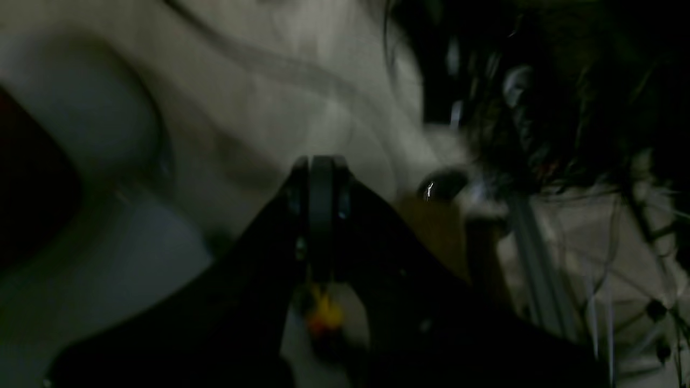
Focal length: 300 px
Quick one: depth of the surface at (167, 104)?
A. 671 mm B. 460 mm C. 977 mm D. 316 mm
C. 977 mm

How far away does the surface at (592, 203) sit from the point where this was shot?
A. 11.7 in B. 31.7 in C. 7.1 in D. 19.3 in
B. 31.7 in

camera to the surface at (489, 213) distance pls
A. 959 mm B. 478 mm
A. 959 mm

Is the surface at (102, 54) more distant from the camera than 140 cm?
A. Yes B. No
B. No

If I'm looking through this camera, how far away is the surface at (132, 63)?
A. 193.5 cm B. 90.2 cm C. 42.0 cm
B. 90.2 cm

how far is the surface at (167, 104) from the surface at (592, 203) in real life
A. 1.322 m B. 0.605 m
A. 1.322 m

